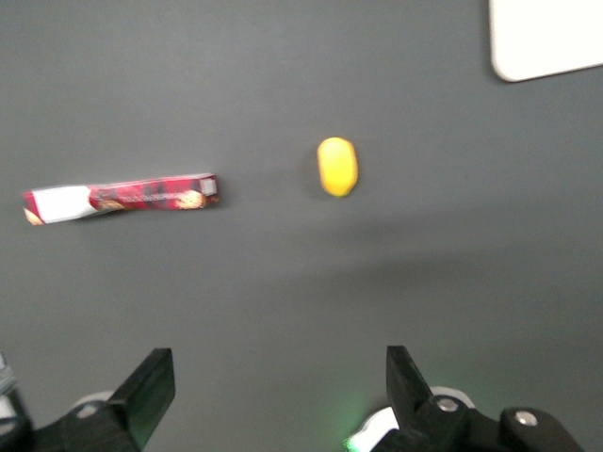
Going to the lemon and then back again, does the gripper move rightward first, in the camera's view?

yes

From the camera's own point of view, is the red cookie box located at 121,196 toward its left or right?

left

